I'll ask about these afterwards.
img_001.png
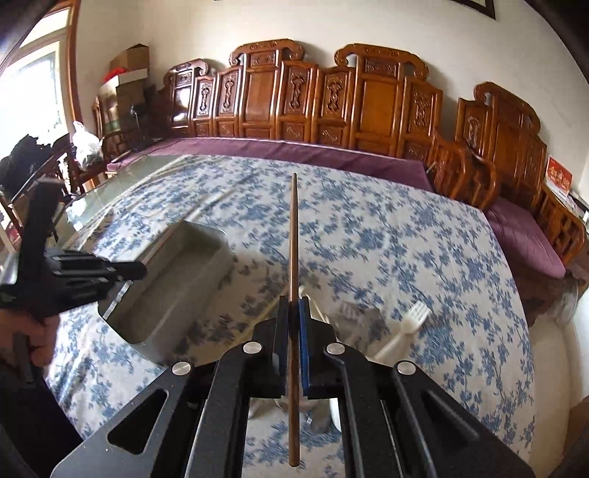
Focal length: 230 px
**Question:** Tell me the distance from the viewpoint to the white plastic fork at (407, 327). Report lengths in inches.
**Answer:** Approximately 10.4 inches.

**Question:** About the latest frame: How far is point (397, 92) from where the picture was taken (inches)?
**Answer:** 35.0 inches.

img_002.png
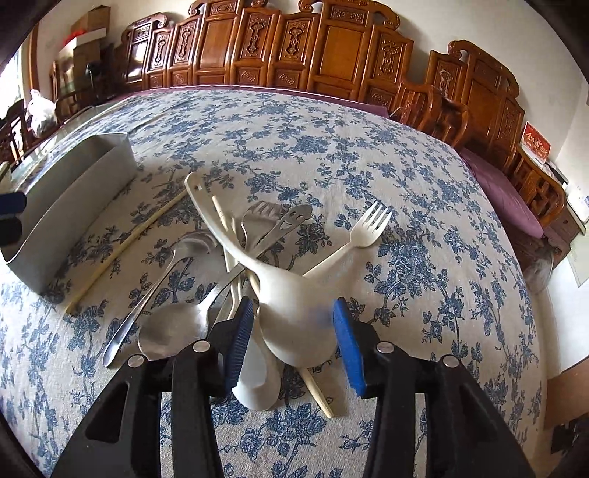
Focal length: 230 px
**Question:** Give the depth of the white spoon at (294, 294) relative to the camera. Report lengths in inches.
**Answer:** The white spoon at (294, 294) sits about 4.8 inches away.

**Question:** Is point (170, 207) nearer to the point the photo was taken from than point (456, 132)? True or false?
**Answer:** true

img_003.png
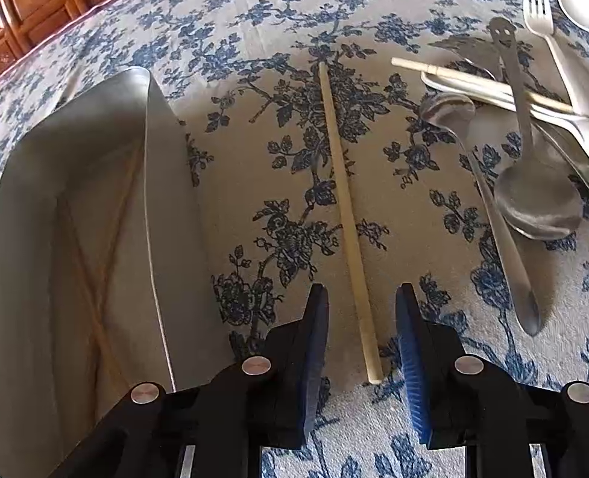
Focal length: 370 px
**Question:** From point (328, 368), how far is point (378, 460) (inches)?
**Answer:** Around 1.6 inches, point to point.

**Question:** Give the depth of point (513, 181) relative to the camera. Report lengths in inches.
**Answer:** Depth: 5.6 inches.

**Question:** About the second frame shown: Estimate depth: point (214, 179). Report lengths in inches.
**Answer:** Point (214, 179) sits about 9.0 inches away.

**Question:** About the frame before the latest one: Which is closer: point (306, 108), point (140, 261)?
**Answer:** Looks like point (140, 261).

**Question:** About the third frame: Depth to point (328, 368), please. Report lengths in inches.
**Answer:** 5.5 inches from the camera.

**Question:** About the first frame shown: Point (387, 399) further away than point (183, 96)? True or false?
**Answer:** false

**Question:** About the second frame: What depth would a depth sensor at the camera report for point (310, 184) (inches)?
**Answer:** That's 9.4 inches.

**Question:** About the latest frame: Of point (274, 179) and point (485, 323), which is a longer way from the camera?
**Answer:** Point (274, 179) is farther.

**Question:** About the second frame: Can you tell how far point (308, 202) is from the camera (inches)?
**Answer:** 8.7 inches from the camera.

